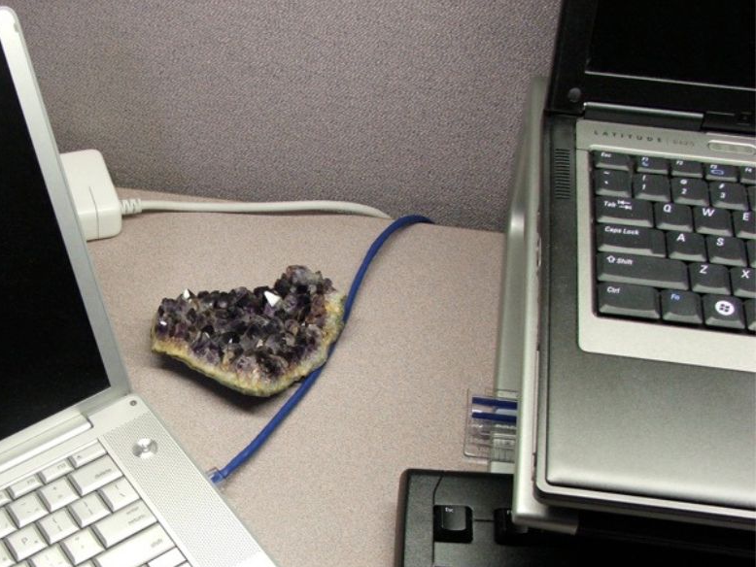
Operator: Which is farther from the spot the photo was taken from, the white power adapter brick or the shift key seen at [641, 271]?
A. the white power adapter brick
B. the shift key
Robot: A.
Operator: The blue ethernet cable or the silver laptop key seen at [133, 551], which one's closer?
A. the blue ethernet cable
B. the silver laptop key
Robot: B.
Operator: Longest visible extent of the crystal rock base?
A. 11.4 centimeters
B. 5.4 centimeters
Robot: A.
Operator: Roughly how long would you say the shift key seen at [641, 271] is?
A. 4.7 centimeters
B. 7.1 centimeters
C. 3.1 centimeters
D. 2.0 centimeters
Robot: A.
